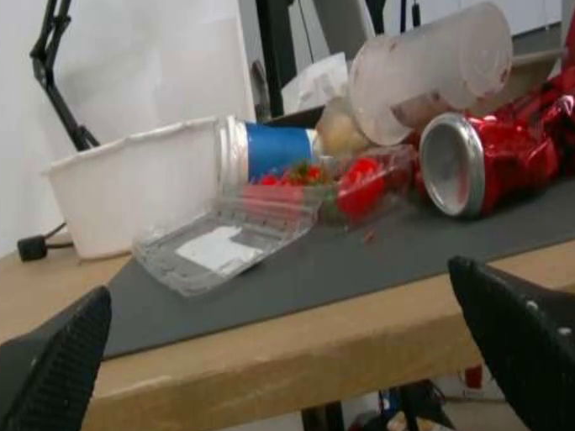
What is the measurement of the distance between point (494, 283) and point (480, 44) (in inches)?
11.54

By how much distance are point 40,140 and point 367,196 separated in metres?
0.73

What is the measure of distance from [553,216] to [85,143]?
64.9 cm

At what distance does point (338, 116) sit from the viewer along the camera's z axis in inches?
20.25

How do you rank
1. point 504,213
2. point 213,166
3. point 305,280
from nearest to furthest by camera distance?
point 305,280 < point 504,213 < point 213,166

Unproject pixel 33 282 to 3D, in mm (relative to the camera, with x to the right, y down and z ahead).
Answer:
(-289, 57, 433)

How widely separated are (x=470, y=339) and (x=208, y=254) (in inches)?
8.11

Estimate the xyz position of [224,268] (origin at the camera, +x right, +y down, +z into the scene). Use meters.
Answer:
(-0.043, 0.028, 0.276)

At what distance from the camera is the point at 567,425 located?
84 millimetres

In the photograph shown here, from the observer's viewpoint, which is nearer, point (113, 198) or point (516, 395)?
point (516, 395)

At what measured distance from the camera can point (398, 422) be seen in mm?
1249

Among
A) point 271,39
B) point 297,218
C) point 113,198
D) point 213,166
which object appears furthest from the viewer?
point 271,39

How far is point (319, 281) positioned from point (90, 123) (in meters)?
0.71

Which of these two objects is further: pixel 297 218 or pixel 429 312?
pixel 297 218

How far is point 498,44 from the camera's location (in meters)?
0.36

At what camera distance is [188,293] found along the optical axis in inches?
10.17

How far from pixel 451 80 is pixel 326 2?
1.16m

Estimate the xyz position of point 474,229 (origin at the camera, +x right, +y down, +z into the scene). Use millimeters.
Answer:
(110, 7, 254)

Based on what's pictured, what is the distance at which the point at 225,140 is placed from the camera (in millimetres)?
492

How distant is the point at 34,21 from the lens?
758 mm

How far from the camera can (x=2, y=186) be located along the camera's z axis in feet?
2.57

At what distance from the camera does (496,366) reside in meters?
0.11
